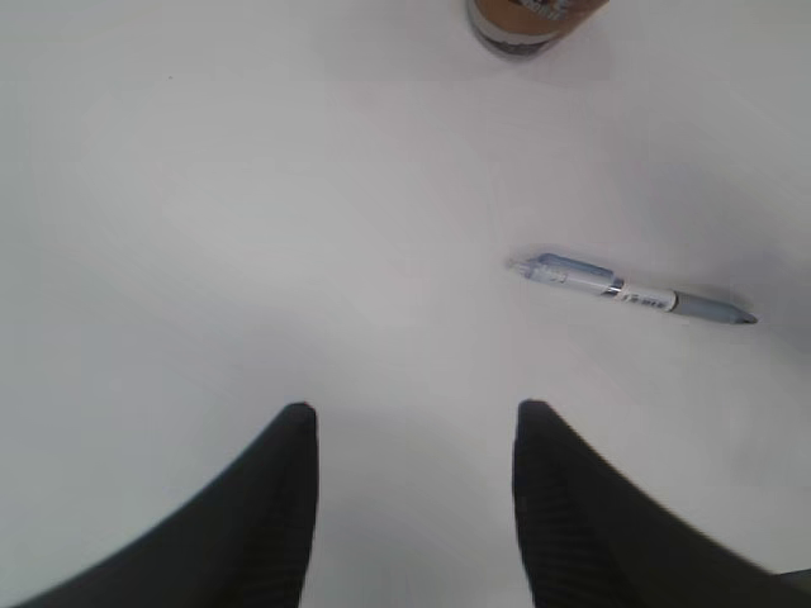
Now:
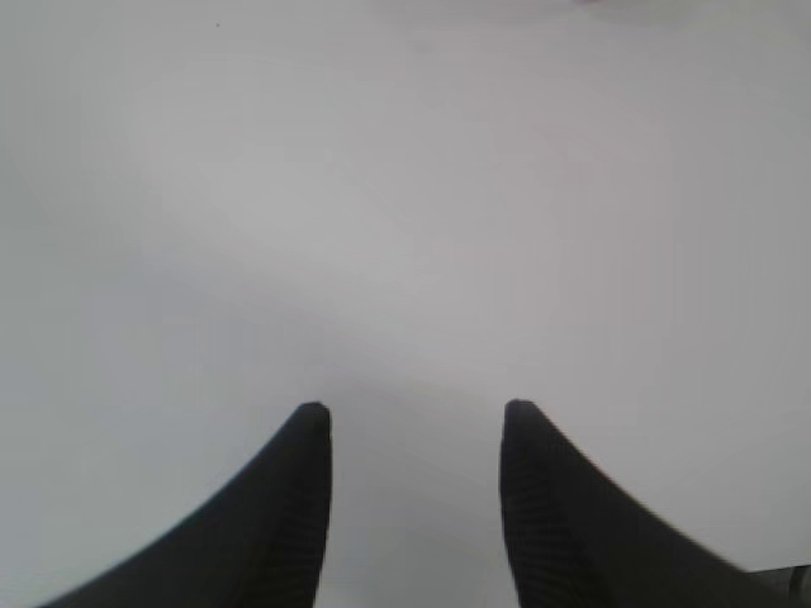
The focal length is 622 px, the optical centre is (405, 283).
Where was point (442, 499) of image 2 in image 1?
[385, 526]
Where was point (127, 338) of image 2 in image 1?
[76, 374]
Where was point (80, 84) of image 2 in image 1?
[36, 129]
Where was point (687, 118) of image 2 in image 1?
[610, 167]
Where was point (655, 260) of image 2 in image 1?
[583, 296]
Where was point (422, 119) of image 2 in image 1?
[367, 165]
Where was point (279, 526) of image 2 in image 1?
on the gripper
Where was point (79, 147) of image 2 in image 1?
[33, 189]
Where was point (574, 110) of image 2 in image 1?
[507, 159]
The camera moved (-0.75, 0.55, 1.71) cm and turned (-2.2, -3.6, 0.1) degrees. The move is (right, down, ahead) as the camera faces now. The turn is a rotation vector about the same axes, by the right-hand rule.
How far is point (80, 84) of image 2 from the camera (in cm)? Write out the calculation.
In image 1: (36, 129)
Lens distortion: small
Without the rotation = (36, 129) rotated by (2.2, 3.6, -0.1) degrees = (83, 110)
Shift in y = 110 - 84 = 26 px
Pixels from centre = 110 - 283 = -173 px
Depth = (focal length * move down - pixels from centre * move ahead) / shift = (622 * 0.55 - (-173) * 1.71) / 26 = (342.1 - (-295.83)) / 26 = 637.93 / 26 = 24.5 cm
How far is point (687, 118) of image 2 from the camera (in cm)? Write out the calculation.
In image 1: (610, 167)
Lens distortion: small
Without the rotation = (610, 167) rotated by (2.2, 3.6, -0.1) degrees = (656, 139)
Shift in x = 656 - 687 = -31 px
Pixels from centre = 656 - 405 = 251 px
Depth = (focal length * move right - pixels from centre * move ahead) / shift = (622 * (-0.75) - 251 * 1.71) / (-31) = (-466.5 - 429.21) / (-31) = -895.71 / (-31) = 28.9 cm
